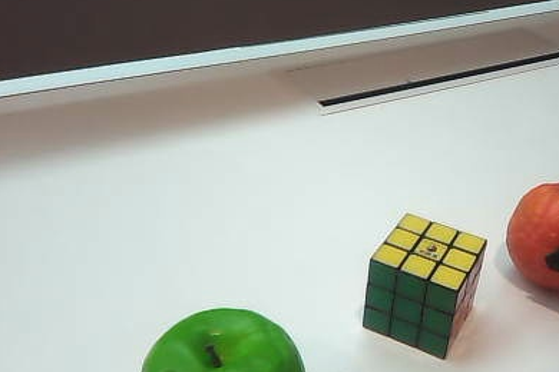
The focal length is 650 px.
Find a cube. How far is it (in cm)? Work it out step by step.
Position in the image: (424, 268)
Edges: (401, 341), (442, 223)
Apparent size = sqrt((442 - 401)^2 + (341 - 223)^2) = 125 px
Physical size ≈ 7.9 cm
Distance from the camera = focal length * physical size / apparent size = 650 * 7.9 / 125 = 41.1 cm
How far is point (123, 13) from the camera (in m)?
0.631
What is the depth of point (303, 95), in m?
0.686
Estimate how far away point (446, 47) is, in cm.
83.0
